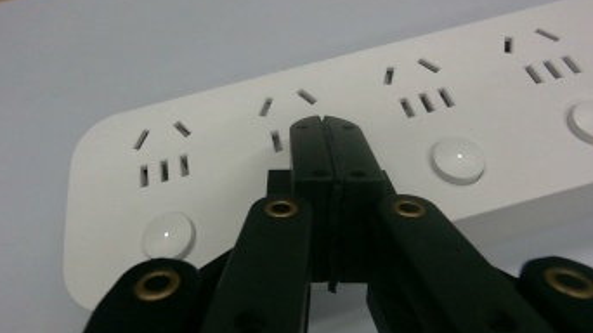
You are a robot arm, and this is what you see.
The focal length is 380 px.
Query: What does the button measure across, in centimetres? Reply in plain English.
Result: Looks like 1.5 centimetres.
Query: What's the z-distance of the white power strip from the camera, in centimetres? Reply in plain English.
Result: 11.5 centimetres from the camera.
